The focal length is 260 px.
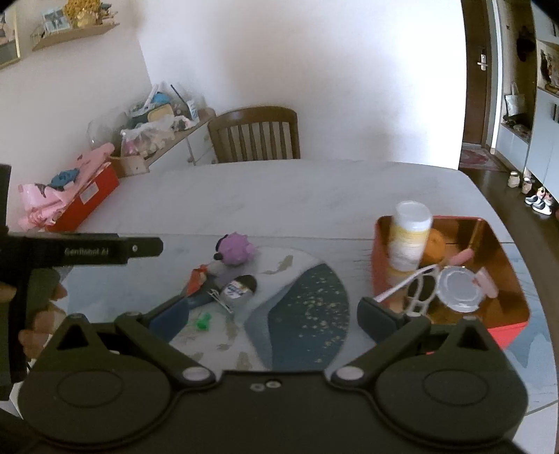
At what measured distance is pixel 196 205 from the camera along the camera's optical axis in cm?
56.2

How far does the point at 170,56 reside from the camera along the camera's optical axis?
102.7 cm

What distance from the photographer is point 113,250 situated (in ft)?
0.518

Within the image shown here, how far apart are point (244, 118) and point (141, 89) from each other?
0.595 meters

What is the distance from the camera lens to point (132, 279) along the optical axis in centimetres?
41.1

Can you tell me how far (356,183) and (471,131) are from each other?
2.804 metres

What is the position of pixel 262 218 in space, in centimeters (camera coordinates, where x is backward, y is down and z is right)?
(-48.0, -3.9, -2.2)

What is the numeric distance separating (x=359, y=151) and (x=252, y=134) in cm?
54.2

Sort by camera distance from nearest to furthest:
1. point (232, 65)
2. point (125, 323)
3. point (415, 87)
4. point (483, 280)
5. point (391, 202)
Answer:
point (125, 323) < point (483, 280) < point (391, 202) < point (415, 87) < point (232, 65)

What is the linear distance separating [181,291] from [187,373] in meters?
0.344

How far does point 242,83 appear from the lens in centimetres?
109.3

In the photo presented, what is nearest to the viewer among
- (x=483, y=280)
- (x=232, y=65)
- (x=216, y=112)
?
(x=483, y=280)

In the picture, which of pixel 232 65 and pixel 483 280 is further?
pixel 232 65

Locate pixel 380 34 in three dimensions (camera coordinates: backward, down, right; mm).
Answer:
(-786, -883, 458)

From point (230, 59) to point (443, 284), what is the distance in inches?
49.19

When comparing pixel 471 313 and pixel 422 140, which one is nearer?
pixel 471 313

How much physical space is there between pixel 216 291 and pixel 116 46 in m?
1.307

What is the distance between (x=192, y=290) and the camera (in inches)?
14.15

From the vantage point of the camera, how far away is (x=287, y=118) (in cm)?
108.1

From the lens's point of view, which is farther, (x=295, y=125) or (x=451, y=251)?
(x=295, y=125)

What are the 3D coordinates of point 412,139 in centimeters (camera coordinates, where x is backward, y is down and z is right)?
(-108.1, -49.0, 67.5)

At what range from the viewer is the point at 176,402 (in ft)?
0.146

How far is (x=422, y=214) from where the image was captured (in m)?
0.243
